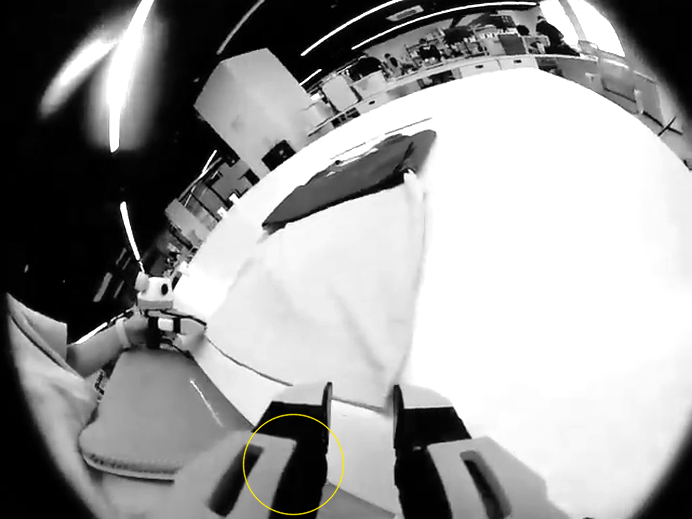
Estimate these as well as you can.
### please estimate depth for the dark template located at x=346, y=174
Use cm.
~35.6 cm

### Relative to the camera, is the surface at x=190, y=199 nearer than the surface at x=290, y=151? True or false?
false

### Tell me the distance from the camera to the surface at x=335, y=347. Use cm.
~15.3 cm

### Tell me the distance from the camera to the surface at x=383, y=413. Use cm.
~10.6 cm

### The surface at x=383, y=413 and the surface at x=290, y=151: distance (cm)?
~296.1 cm

